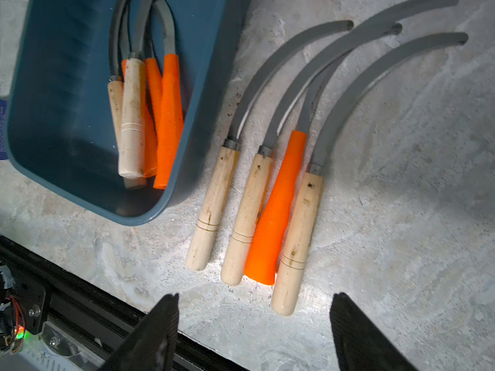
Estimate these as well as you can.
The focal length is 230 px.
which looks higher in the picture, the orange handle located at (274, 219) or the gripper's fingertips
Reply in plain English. In the picture, the orange handle located at (274, 219) appears higher than the gripper's fingertips.
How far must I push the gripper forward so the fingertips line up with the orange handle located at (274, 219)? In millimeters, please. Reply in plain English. In the gripper's forward direction, the gap from the tips to the orange handle located at (274, 219) measures 121 millimeters.
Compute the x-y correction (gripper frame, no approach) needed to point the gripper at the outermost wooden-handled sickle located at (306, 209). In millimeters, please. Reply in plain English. To center the outermost wooden-handled sickle located at (306, 209) on the tool axis, the gripper moves 50 millimeters right and 32 millimeters down.
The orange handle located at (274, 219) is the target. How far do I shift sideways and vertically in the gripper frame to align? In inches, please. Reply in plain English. In the gripper frame, pointing the fingers straight at the orange handle located at (274, 219) calls for a shift of 0.9 inches right and 1.9 inches down.
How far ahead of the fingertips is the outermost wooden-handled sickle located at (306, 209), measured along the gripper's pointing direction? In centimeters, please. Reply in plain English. In the pointing direction, the distance still to close between the jaws and the outermost wooden-handled sickle located at (306, 209) is 11.4 centimeters.
